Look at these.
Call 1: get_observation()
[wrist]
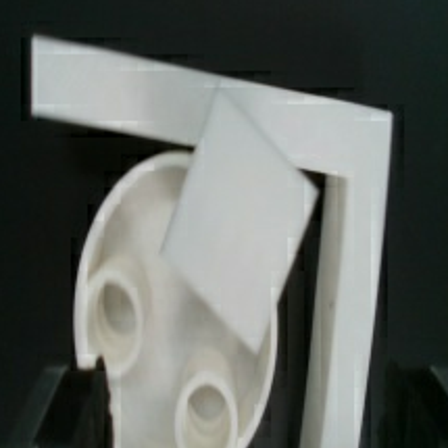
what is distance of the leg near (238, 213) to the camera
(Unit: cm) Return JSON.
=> {"value_cm": 10.0}
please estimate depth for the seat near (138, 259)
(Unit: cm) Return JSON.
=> {"value_cm": 18.1}
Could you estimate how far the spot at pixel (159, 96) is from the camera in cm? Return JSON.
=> {"value_cm": 15.5}
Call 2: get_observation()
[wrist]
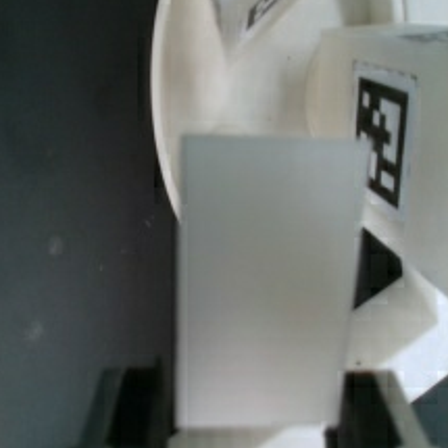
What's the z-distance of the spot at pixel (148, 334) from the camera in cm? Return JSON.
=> {"value_cm": 18.0}
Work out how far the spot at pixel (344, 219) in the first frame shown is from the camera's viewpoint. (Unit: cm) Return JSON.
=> {"value_cm": 16.4}
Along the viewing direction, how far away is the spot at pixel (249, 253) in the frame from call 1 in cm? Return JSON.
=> {"value_cm": 10.0}
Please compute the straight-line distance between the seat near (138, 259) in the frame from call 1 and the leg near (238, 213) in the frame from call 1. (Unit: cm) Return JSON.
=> {"value_cm": 9.7}
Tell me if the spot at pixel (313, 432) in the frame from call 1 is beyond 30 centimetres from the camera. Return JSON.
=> {"value": false}
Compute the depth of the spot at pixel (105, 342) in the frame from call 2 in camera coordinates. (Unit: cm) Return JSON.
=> {"value_cm": 17.8}
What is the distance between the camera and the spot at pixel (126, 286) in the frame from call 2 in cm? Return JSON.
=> {"value_cm": 17.3}
